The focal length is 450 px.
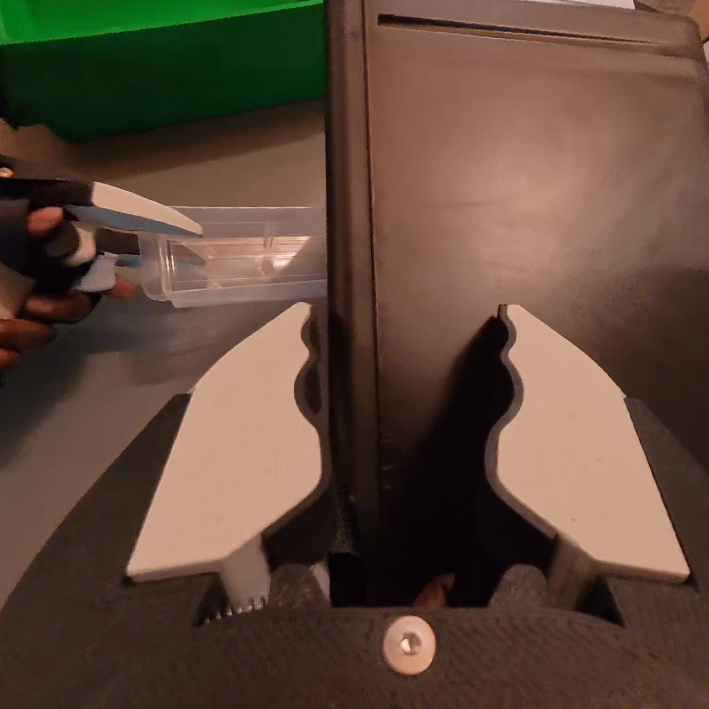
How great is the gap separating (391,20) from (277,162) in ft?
0.782

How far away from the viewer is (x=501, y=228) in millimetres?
150

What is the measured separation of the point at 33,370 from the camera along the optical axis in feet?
1.153

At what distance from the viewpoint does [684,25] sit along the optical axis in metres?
0.178

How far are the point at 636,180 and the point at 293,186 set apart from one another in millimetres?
288

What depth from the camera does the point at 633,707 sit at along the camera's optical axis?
0.044 m

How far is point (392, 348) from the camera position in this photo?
0.455 ft

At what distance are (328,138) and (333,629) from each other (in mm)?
151

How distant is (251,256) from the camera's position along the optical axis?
13.37 inches

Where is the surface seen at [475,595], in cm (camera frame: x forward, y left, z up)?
(12.5, -3.5, -6.7)

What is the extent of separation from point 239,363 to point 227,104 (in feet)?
1.191

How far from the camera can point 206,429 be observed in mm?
88

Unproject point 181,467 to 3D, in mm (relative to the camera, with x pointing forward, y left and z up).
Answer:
(80, 28, -19)

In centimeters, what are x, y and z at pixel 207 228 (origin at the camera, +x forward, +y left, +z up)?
(32.5, 9.9, 9.0)

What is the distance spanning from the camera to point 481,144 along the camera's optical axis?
6.19 inches

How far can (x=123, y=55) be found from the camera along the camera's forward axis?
1.031 ft
